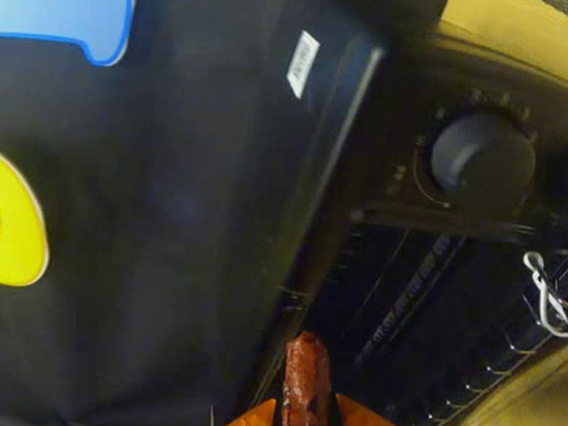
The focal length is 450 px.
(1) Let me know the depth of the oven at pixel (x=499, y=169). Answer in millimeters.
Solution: ~130 mm
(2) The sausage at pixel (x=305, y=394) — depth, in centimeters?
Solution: ~10.8 cm
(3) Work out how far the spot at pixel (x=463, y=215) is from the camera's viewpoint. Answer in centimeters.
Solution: ~16.1 cm
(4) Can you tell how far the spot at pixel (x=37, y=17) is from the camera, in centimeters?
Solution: ~39.2 cm
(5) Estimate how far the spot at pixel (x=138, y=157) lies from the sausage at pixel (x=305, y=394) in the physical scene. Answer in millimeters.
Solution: ~453 mm
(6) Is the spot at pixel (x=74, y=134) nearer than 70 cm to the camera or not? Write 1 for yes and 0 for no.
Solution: 1
